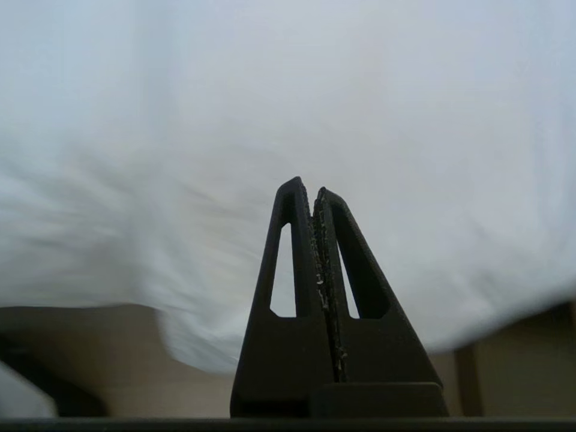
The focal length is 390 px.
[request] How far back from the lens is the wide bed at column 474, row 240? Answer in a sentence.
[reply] The camera is separated from the wide bed at column 474, row 240 by 347 mm.
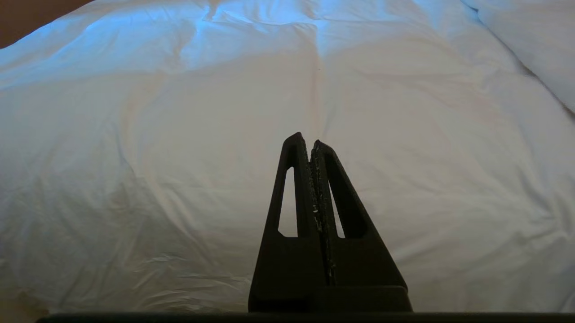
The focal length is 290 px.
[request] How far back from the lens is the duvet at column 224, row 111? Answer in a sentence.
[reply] The camera is separated from the duvet at column 224, row 111 by 503 mm.
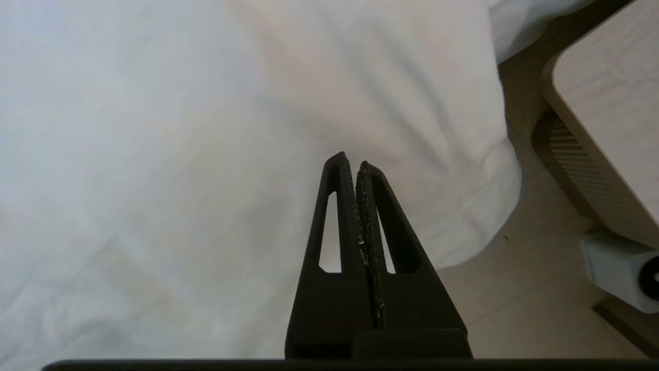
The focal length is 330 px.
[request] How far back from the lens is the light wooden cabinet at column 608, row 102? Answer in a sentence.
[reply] The camera is separated from the light wooden cabinet at column 608, row 102 by 202 mm.
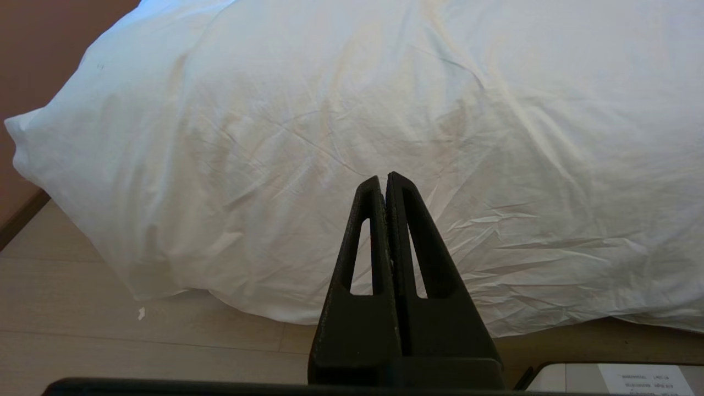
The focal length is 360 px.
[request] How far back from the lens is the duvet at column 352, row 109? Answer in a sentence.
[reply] The camera is separated from the duvet at column 352, row 109 by 411 mm.
